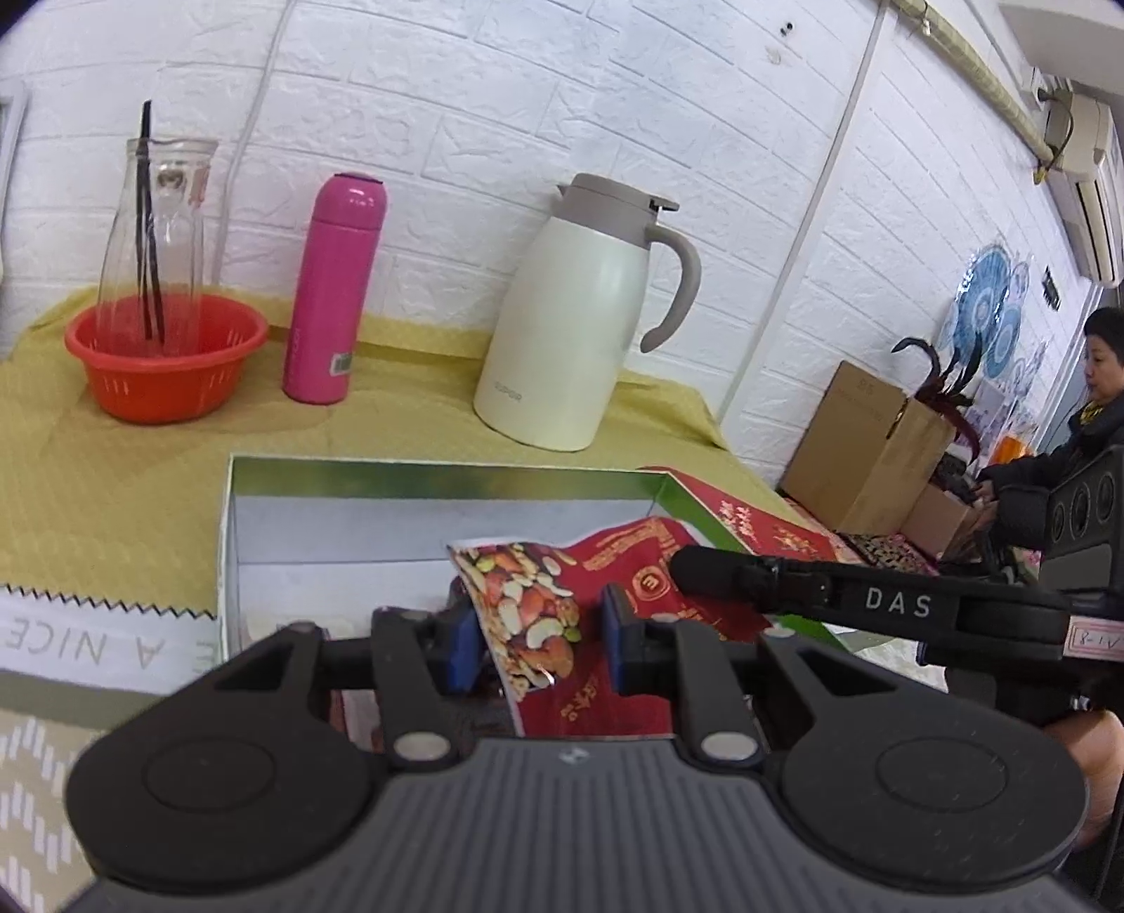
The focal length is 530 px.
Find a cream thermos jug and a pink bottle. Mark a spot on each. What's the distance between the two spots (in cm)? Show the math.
Cream thermos jug: at (575, 296), depth: about 44.6 cm
Pink bottle: at (349, 211), depth: about 35.2 cm
Gap across the image: about 18.7 cm
Depth gap = 44.6 - 35.2 = 9.4 cm
Straight-line distance = sqrt(gap across the image^2 + depth gap^2) = sqrt(18.7^2 + 9.4^2) = 20.9 cm
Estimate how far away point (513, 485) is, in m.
0.300
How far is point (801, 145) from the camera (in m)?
0.552
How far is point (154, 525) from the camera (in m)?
0.225
